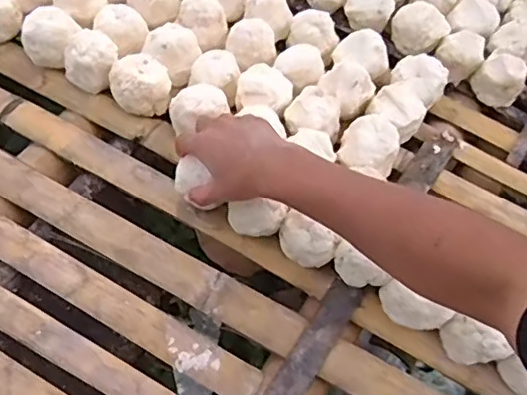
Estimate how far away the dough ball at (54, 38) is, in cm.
78.8
